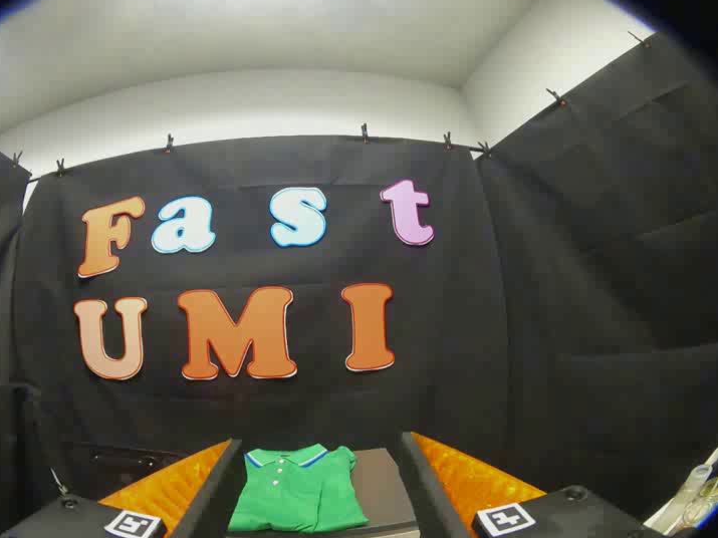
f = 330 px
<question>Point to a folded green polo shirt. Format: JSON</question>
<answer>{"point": [296, 490]}</answer>
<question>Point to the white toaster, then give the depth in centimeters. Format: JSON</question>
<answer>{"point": null, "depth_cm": null}</answer>
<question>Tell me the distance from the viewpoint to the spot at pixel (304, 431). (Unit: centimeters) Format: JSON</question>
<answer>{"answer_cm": 98.1}</answer>
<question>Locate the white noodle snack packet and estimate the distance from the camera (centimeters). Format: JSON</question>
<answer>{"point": null, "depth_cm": null}</answer>
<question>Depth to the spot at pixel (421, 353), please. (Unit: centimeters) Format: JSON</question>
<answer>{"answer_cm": 119.7}</answer>
